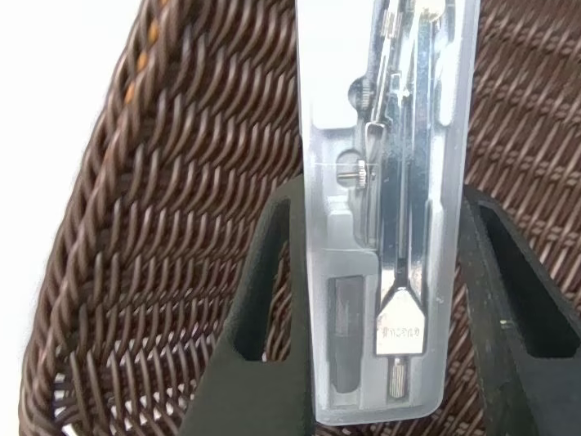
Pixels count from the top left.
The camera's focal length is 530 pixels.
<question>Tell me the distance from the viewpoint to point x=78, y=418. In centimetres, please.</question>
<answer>Approximately 19 centimetres.</answer>
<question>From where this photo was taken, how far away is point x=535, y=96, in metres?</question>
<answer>Approximately 0.19 metres.</answer>
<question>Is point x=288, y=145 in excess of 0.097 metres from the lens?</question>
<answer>Yep.</answer>
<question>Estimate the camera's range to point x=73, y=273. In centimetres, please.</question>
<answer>Approximately 17 centimetres.</answer>
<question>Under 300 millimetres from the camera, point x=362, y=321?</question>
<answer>Yep.</answer>
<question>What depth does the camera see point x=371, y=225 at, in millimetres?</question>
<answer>Approximately 151 millimetres.</answer>
